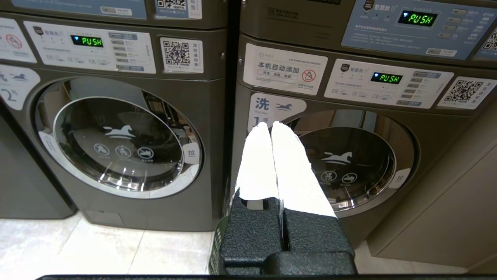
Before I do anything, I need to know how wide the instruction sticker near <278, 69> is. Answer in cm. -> 10.0
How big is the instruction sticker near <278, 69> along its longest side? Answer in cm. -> 19.3
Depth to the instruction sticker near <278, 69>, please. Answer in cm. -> 62.4
